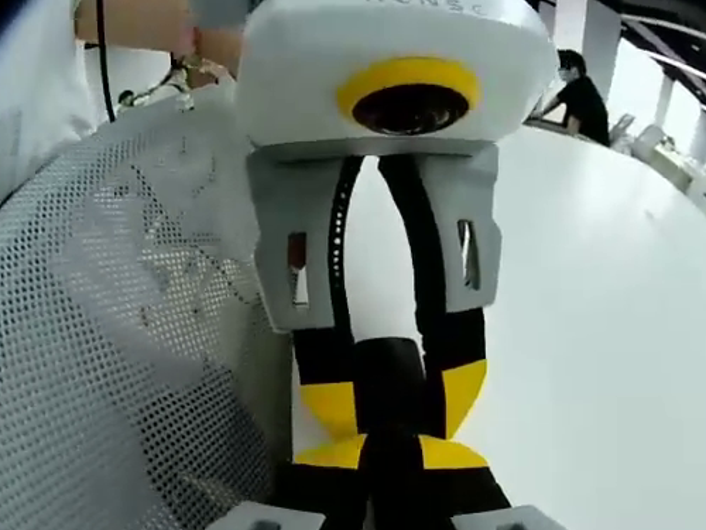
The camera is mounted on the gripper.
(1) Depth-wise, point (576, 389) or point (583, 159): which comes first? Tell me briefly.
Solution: Depth-wise, of point (576, 389) and point (583, 159), the nearer is point (576, 389).
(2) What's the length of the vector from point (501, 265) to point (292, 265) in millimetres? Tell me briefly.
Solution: From point (501, 265) to point (292, 265) it is 189 mm.
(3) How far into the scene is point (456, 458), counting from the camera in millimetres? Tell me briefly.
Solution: The distance from the camera to point (456, 458) is 73 mm.
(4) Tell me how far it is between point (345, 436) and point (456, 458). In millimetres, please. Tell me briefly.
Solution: Measured in 3D, the distance from point (345, 436) to point (456, 458) is 51 mm.
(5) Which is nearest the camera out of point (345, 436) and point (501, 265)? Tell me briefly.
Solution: Of point (345, 436) and point (501, 265), nearest the camera position is point (345, 436).
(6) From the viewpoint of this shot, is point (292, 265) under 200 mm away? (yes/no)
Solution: Yes
